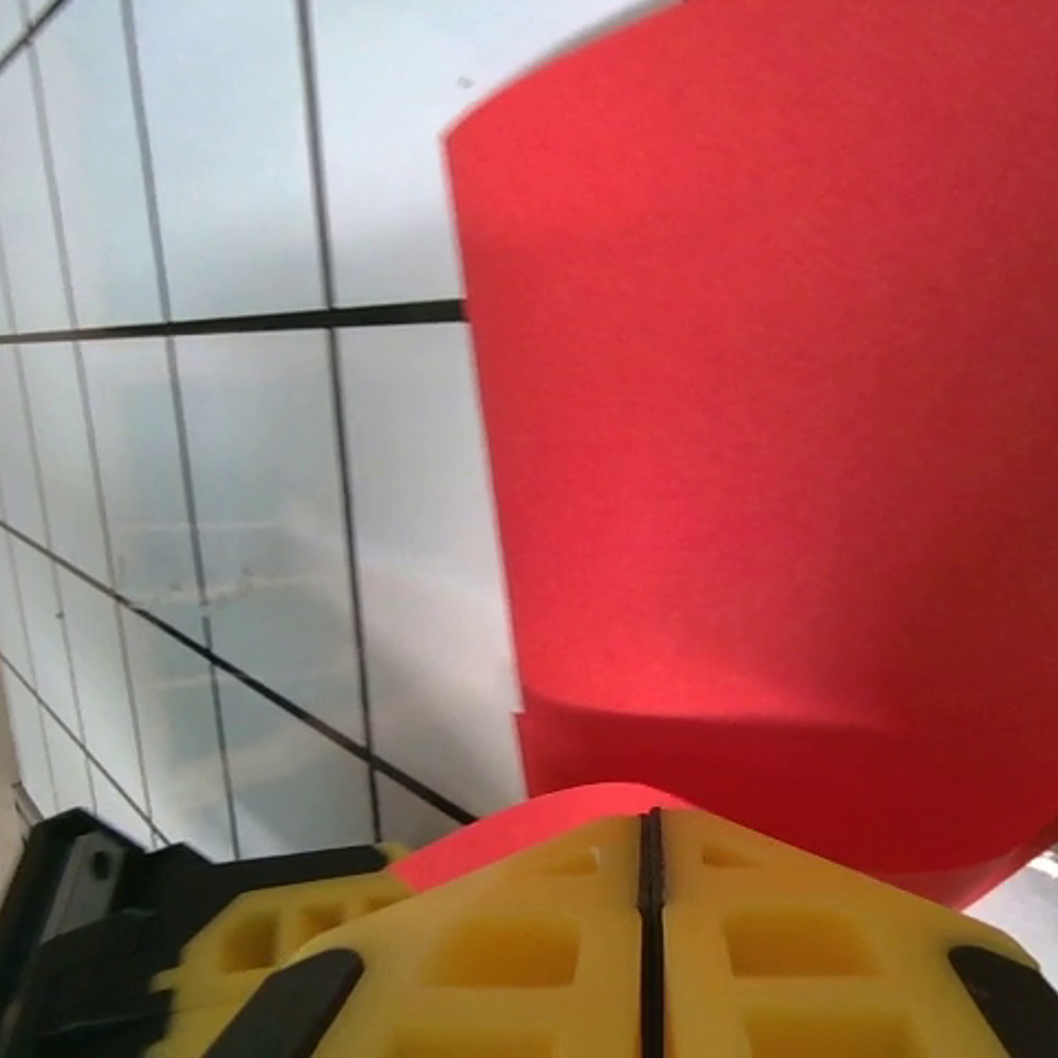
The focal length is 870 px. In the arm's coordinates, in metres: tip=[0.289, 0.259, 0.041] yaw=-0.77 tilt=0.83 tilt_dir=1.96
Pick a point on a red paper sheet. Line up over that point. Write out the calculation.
Red paper sheet: at (783, 243)
Spot straight below the gripper: (801, 779)
Offset right in the picture ~ -0.003 m
Offset up in the picture ~ 0.067 m
Picture right, in the arm's axes = (cos(yaw), sin(yaw)) = (cos(-0.77), sin(-0.77)) = (0.718, -0.696)
Picture up, in the arm's axes = (-sin(yaw), cos(yaw)) = (0.696, 0.718)
Move = offset right * picture right + offset up * picture up = -0.003 * (0.718, -0.696) + 0.067 * (0.696, 0.718) = (0.044, 0.050) m
Goal = tip + move = (0.289, 0.259) + (0.044, 0.050) = (0.333, 0.309) m
Length of the move = sqrt(0.044**2 + 0.050**2) = 0.067 m
Lined up before the move (within 0.02 m)? 0.067 >= 0.02, so no
